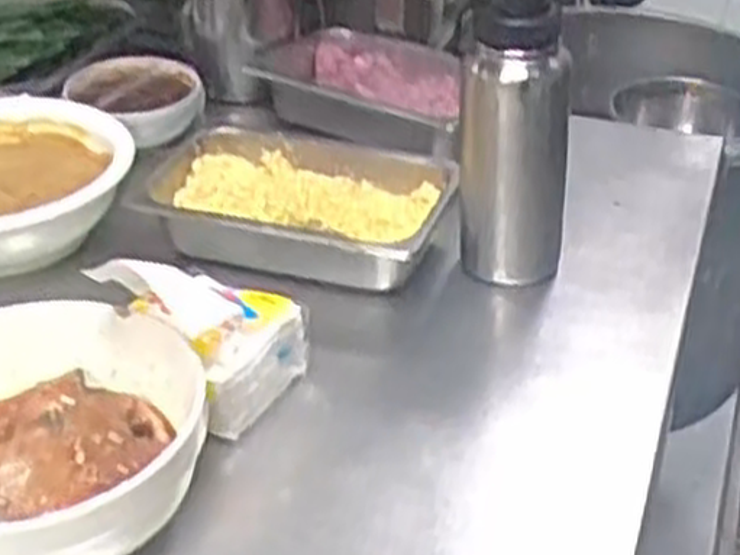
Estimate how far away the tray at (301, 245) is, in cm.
99.7
